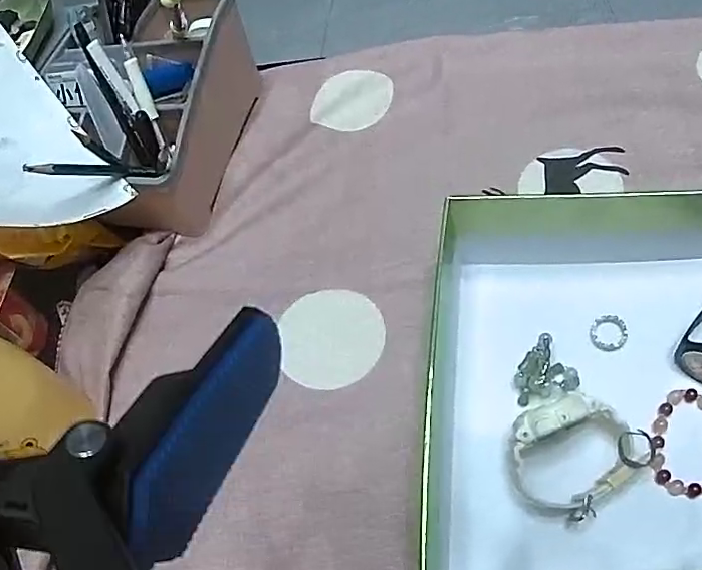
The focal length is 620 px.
depth of the pen organizer at pixel column 168, row 122
Report lengths in centimetres. Tell me briefly.

It's about 42.0 cm away.

So how far is the spot at pixel column 127, row 176 from the pen organizer at pixel column 168, row 122? Report lengths in centimetres. Tell me briefly.

Roughly 5.0 cm.

Measure how far the spot at pixel column 692, row 250 and the spot at pixel column 375, row 108 are from each other. Report lengths in centimetres. Tell me briefly.

Estimated: 26.4 cm.

how far is it the spot at pixel column 27, row 222 to the spot at pixel column 523, row 157
Report lengths in centimetres. Tell me briefly.

The distance is about 34.2 cm.

The spot at pixel column 692, row 250 or the spot at pixel column 375, row 108, farther from camera? Tell me briefly.

the spot at pixel column 375, row 108

